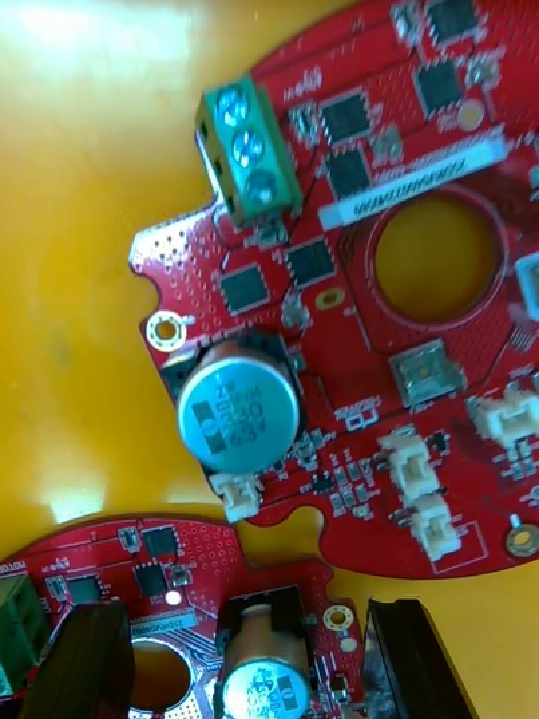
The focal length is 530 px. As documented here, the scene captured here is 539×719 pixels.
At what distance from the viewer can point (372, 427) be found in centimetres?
8.5

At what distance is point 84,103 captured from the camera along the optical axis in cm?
7.6

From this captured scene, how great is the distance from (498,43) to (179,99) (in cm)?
4.5

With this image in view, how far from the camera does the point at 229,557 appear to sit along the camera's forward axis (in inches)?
4.05

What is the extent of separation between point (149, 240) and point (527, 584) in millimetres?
104

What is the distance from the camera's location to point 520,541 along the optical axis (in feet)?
0.294

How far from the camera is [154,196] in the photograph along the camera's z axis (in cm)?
8.1

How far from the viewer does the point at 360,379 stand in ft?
0.274

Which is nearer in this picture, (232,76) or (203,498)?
(232,76)

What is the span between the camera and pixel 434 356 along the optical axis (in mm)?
82

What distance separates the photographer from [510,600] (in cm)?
11.4

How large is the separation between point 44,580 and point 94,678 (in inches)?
1.18

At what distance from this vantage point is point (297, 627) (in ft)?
0.325

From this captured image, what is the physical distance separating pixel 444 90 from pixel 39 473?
0.093 meters

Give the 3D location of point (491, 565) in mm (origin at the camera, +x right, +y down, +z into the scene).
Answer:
(38, 36, 91)

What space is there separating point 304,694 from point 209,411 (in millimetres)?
59

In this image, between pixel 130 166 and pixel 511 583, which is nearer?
pixel 130 166

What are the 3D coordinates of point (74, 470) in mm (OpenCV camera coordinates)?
(-37, 21, 97)

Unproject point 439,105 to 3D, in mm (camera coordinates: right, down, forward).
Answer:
(24, -36, 75)

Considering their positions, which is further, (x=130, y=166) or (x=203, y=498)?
(x=203, y=498)
